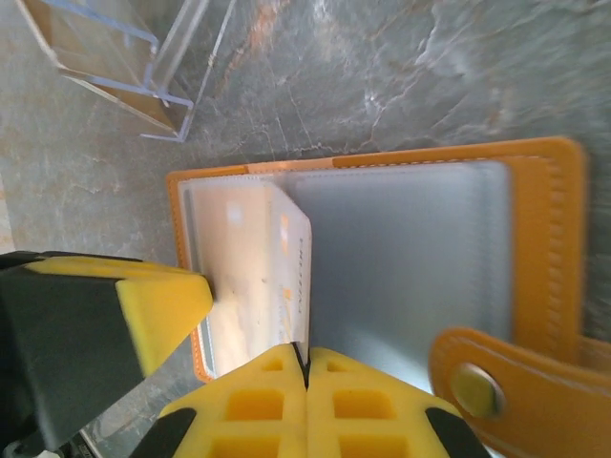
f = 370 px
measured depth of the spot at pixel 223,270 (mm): 153
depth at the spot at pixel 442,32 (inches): 3.4
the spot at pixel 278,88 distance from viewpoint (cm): 12.5
